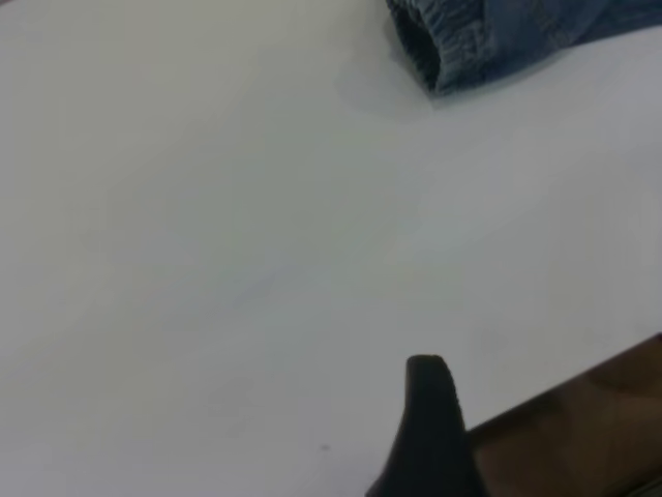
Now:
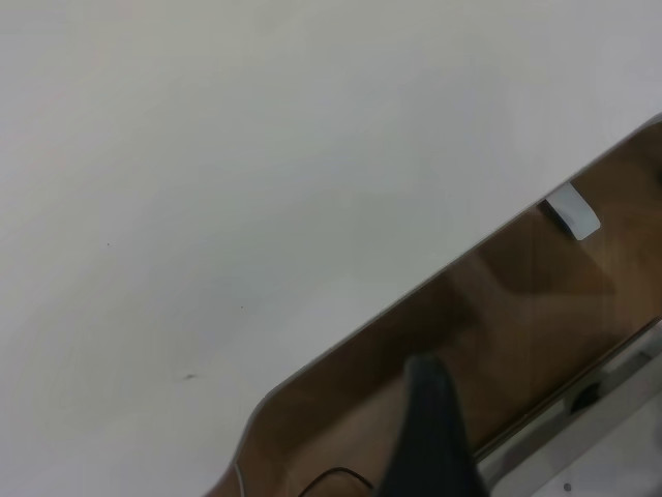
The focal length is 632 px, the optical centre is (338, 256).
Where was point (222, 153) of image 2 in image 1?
[369, 270]
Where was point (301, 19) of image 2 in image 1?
[447, 161]
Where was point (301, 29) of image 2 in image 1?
[446, 170]
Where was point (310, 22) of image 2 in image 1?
[454, 164]
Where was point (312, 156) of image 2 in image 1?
[445, 282]
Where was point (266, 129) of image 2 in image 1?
[407, 254]
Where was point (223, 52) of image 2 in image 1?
[378, 184]
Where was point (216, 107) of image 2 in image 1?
[368, 230]
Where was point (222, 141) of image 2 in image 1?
[370, 260]
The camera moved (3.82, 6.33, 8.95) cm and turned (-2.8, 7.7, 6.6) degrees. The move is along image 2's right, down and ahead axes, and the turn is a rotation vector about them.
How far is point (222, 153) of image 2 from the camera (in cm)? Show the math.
Same point in image 1: (369, 270)
Lens distortion: small
Without the rotation = (369, 270) rotated by (2.8, -7.7, -6.6) degrees = (284, 240)
Parallax in y = 240 - 153 = 87 px
Pixels from centre = 240 - 256 = -16 px
Depth = (focal length * move down - pixels from centre * move ahead) / parallax = (632 * 6.33 - (-16) * 8.95) / 87 = (4000.56 - (-143.2)) / 87 = 4143.76 / 87 = 47.6 cm
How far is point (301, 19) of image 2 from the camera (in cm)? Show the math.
Same point in image 1: (447, 161)
Lens distortion: small
Without the rotation = (447, 161) rotated by (2.8, -7.7, -6.6) degrees = (348, 124)
Parallax in y = 124 - 19 = 105 px
Pixels from centre = 124 - 256 = -132 px
Depth = (focal length * move down - pixels from centre * move ahead) / parallax = (632 * 6.33 - (-132) * 8.95) / 105 = (4000.56 - (-1181.4)) / 105 = 5181.96 / 105 = 49.4 cm
